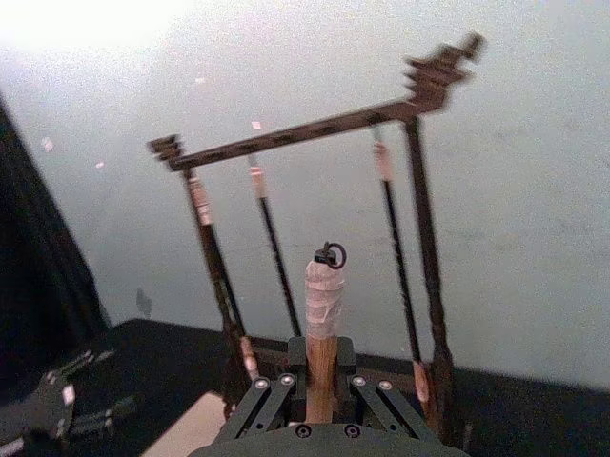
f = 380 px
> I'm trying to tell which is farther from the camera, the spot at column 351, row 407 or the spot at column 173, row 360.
spot at column 173, row 360
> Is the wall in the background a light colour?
Yes, it's pale.
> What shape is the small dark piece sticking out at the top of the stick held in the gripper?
It is a round ring, like a small loop.
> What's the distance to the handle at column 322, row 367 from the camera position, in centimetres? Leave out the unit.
14
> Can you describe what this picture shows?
A gripper holds a wooden stick with a pale wrapped end and a small ring on top, in front of a dark carved wooden rack with thin dark rods hanging from it against a pale wall.
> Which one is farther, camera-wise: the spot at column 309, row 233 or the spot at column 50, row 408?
spot at column 309, row 233
